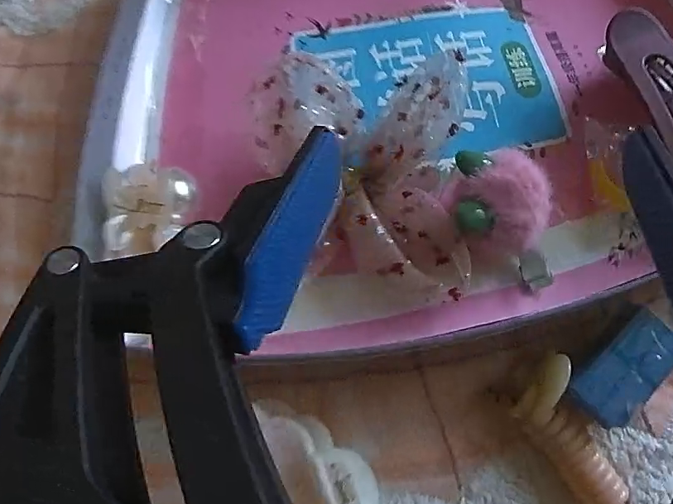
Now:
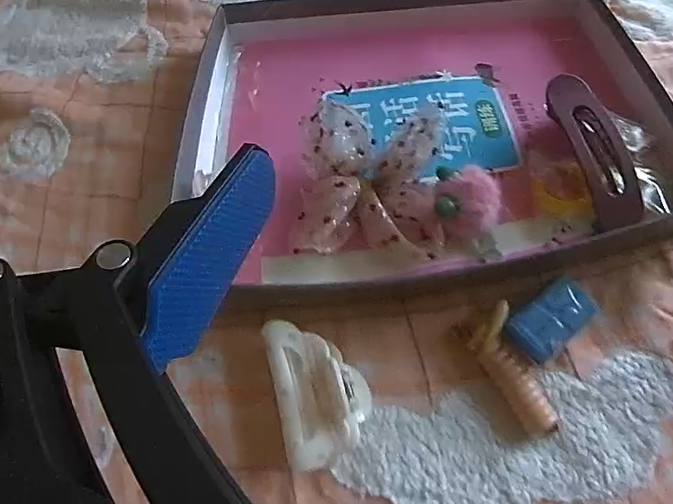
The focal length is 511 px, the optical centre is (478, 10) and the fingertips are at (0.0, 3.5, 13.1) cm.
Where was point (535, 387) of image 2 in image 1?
[601, 457]
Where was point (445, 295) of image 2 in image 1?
[475, 344]
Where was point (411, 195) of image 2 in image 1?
[419, 198]
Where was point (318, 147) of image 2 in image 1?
[278, 126]
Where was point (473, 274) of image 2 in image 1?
[518, 322]
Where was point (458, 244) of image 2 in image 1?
[489, 266]
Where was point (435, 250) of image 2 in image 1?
[459, 284]
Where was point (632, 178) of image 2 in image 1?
out of view
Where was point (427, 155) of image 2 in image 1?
[442, 133]
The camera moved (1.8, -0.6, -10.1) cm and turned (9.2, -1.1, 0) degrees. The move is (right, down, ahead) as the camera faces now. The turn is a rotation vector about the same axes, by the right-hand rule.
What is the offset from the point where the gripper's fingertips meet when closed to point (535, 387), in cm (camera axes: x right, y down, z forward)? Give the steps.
In image 1: (601, 457)
Lens distortion: too large to triangulate
Depth ≈ 19.7 cm
Right of the camera ≈ 2.8 cm
Down from the camera ≈ 18.3 cm
Offset = (right, down, depth) − fingertips = (2.8, 18.3, 19.7) − (0.0, 3.5, 13.1) = (2.8, 14.8, 6.6) cm
Between the fingers? no
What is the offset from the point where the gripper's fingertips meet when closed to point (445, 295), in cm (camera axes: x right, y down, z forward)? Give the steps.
In image 1: (475, 344)
Lens distortion: noticeable, but triangulation still works here
With the camera's turn undone = (475, 344) rotated by (-9.2, 1.1, 0) degrees = (485, 476)
Parallax in y = 476 − 295 = 181 px
Pixels from centre = 476 − 10 = 466 px
Depth = (focal length × move down − pixels from centre × move ahead) ÷ parallax = (511 × (-0.6) − 466 × (-10.1)) ÷ 181 = (-306.6 − (-4706.6)) ÷ 181 = 4400 ÷ 181 = 24.3 cm
Right of the camera ≈ -1.7 cm
Down from the camera ≈ 15.3 cm
Offset = (right, down, depth) − fingertips = (-1.7, 15.3, 24.3) − (0.0, 3.5, 13.1) = (-1.7, 11.8, 11.2) cm
Between the fingers? no
